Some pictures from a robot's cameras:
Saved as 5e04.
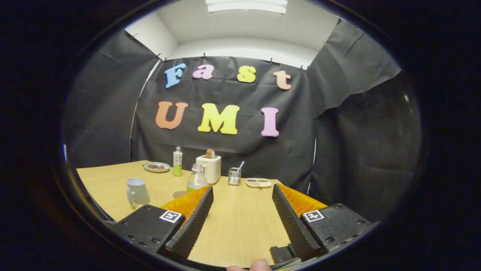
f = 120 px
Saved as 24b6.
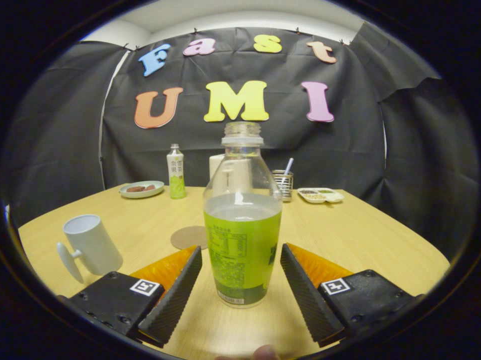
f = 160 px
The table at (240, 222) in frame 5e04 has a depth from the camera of 28 cm.
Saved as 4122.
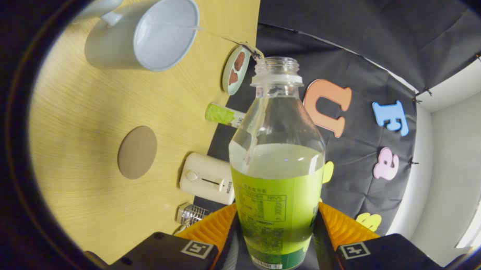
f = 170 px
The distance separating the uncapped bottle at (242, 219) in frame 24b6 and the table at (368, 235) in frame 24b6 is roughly 34 cm.
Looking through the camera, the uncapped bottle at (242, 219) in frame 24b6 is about 11 cm away.
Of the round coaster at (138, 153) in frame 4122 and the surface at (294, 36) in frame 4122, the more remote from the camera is the surface at (294, 36) in frame 4122.
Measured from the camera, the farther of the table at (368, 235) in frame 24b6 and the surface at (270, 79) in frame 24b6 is the surface at (270, 79) in frame 24b6.
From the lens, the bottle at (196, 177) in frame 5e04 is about 30 cm away.
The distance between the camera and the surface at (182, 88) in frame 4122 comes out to 43 cm.
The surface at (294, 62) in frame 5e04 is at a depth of 110 cm.
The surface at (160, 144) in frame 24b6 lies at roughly 79 cm from the camera.
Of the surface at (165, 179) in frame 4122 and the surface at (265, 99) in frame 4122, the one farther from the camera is the surface at (165, 179) in frame 4122.
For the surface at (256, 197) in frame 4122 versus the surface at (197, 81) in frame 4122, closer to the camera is the surface at (256, 197) in frame 4122.
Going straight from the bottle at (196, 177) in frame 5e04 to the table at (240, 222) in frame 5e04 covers 21 cm.
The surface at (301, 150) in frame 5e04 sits 95 cm from the camera.
